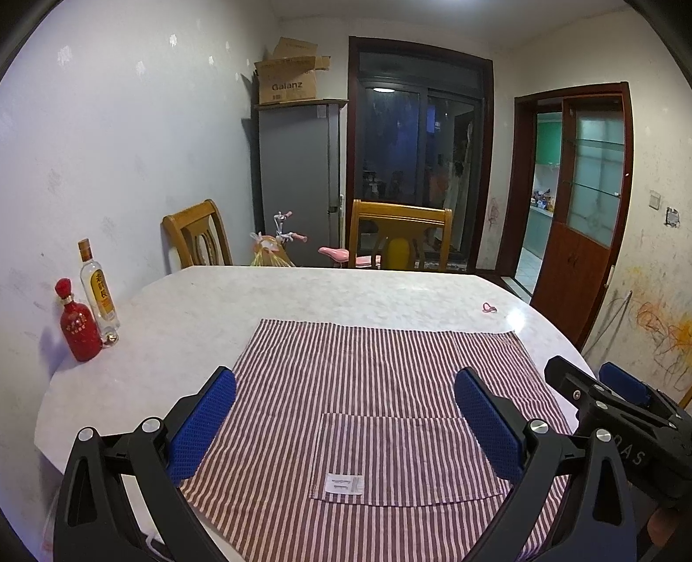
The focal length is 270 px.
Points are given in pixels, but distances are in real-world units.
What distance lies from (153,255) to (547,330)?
1.325 m

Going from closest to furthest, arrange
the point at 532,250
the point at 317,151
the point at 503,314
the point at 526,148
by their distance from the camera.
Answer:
1. the point at 503,314
2. the point at 317,151
3. the point at 526,148
4. the point at 532,250

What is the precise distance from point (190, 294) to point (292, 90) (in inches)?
64.59

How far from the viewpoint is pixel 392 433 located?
1.134 feet

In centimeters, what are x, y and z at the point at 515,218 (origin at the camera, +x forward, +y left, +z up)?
(257.8, -191.2, 72.0)

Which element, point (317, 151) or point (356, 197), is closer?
point (317, 151)

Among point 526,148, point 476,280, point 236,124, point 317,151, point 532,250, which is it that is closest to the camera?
point 476,280

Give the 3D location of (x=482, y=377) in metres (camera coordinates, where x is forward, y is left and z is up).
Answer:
(0.445, -0.260, -0.181)

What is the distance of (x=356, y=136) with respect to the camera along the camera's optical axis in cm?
236.0

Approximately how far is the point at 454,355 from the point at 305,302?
1.265 ft

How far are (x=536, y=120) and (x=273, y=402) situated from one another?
3.368 meters

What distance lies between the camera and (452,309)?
0.676 metres

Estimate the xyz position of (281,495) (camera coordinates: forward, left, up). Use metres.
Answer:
(0.252, 0.080, -0.265)

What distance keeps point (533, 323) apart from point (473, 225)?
244.2cm

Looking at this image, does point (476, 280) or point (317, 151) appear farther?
point (317, 151)

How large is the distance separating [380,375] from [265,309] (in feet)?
1.110

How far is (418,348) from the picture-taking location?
1.738 feet

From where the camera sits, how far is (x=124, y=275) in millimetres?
682

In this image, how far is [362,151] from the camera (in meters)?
2.502

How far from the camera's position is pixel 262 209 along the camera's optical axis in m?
2.038

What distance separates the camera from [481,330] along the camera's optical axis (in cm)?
58.7

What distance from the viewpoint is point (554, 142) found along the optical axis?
1910mm
